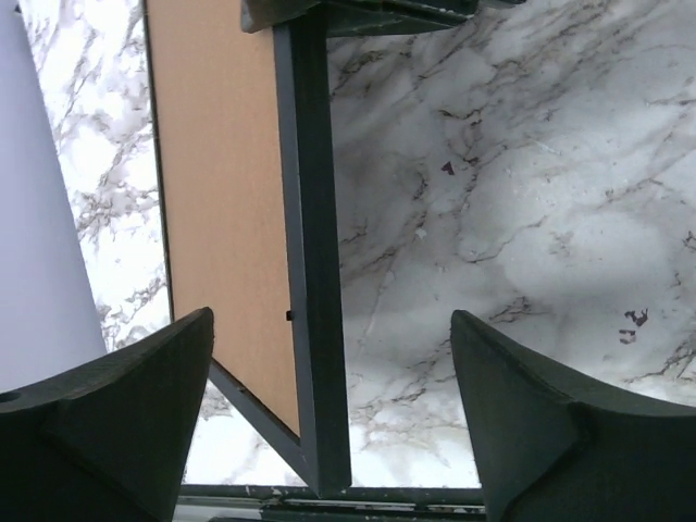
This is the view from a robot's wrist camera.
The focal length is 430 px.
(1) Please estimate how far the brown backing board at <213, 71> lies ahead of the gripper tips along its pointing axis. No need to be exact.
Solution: About 14 centimeters
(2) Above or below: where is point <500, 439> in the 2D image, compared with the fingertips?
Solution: Below
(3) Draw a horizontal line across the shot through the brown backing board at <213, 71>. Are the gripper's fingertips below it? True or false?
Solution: True
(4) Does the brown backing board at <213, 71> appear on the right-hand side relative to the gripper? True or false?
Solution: False
